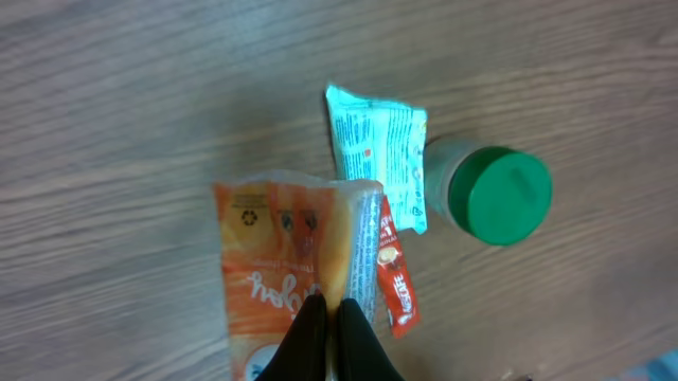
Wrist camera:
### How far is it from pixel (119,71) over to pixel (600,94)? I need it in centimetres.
41 cm

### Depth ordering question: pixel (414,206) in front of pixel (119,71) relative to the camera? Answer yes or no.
no

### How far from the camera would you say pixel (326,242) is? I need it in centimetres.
10 cm

